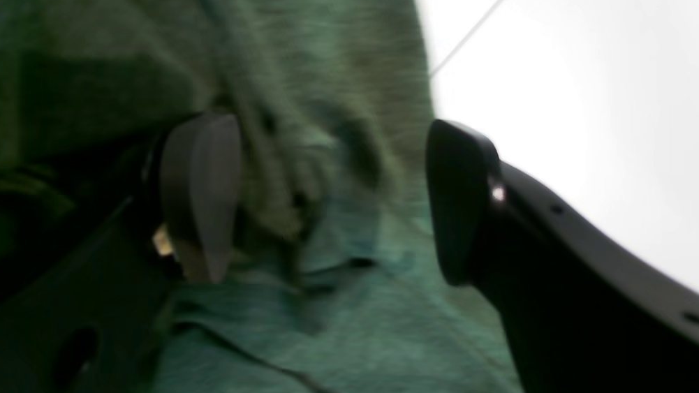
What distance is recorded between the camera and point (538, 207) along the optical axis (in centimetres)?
7.4

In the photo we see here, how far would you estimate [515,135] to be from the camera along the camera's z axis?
179 mm

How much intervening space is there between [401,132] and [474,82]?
0.054 metres

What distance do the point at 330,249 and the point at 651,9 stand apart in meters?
0.186

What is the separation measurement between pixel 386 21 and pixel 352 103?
0.027 meters

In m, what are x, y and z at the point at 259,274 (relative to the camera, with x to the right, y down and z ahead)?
(-0.032, 0.027, 0.133)

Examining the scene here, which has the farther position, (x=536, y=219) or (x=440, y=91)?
(x=440, y=91)

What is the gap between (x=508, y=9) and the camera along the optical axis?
0.155 meters

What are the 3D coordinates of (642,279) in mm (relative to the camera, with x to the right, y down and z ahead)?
(43, 12, 59)

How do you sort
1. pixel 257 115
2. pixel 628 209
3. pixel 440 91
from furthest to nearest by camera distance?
pixel 628 209, pixel 440 91, pixel 257 115

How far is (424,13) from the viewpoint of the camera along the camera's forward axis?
0.142 metres

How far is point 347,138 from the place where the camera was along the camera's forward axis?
12.6cm

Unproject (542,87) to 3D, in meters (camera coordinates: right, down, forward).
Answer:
(0.086, -0.049, 0.174)

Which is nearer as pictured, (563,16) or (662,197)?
(563,16)

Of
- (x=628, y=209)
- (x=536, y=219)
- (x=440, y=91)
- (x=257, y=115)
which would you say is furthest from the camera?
(x=628, y=209)

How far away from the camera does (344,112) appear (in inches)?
4.80

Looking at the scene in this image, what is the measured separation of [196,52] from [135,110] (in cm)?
2.4

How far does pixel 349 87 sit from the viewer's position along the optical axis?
120 mm

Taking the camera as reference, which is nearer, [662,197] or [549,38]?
[549,38]

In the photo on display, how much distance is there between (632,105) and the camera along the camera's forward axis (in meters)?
0.197

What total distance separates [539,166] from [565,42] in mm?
57

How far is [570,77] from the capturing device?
177 millimetres

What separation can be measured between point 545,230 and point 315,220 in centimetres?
7.6
